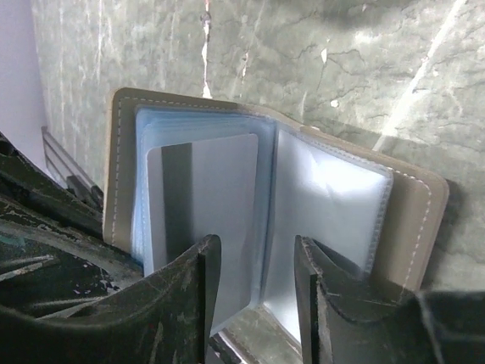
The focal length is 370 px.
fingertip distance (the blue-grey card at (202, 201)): 1 inch
